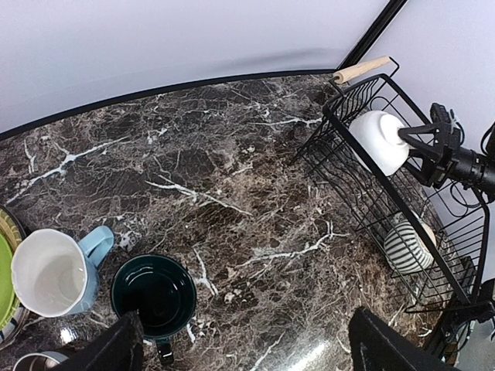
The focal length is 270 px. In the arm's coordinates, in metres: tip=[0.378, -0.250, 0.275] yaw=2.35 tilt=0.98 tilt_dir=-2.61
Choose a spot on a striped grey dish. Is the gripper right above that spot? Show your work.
Striped grey dish: at (407, 255)
Going straight down, the gripper lands at: (186, 324)
Offset right in the image ≈ 0.357 m
Offset up in the image ≈ 0.085 m
Image right, in the arm's axes = (cos(yaw), sin(yaw)) = (cos(2.35), sin(2.35)) = (-0.703, 0.711)
Image up, in the arm's axes = (-sin(yaw), cos(yaw)) = (-0.711, -0.703)
Move = offset right × image right + offset up × image up = 0.357 × (-0.703, 0.711) + 0.085 × (-0.711, -0.703) = (-0.311, 0.194) m
New position = tip + move = (0.378, -0.250) + (-0.311, 0.194) = (0.067, -0.056) m
Distance to move = √((-0.311)² + 0.194²) = 0.367 m
Lined up (within 0.02 m)? 0.367 ≥ 0.02, so no
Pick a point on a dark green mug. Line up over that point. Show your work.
Dark green mug: at (151, 285)
Going straight down, the gripper lands at: (186, 324)
Offset right in the image ≈ -0.036 m
Offset up in the image ≈ 0.046 m
Image right, in the arm's axes = (cos(yaw), sin(yaw)) = (cos(2.35), sin(2.35)) = (-0.703, 0.711)
Image up, in the arm's axes = (-sin(yaw), cos(yaw)) = (-0.711, -0.703)
Move = offset right × image right + offset up × image up = -0.036 × (-0.703, 0.711) + 0.046 × (-0.711, -0.703) = (-0.007, -0.058) m
New position = tip + move = (0.378, -0.250) + (-0.007, -0.058) = (0.371, -0.308) m
Distance to move = √((-0.007)² + (-0.058)²) = 0.058 m
Already lined up (within 0.02 m)? 0.058 ≥ 0.02, so no
